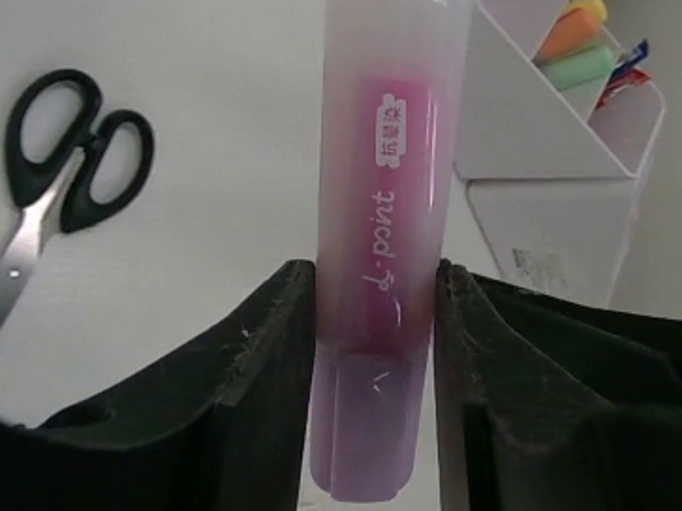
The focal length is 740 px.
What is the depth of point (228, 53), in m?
0.381
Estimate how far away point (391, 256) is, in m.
0.132
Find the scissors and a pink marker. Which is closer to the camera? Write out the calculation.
Scissors: at (49, 190), depth: about 29.8 cm
Pink marker: at (399, 8), depth: about 11.7 cm
Depths: 11.7 < 29.8
Answer: pink marker
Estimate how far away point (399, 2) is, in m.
0.117
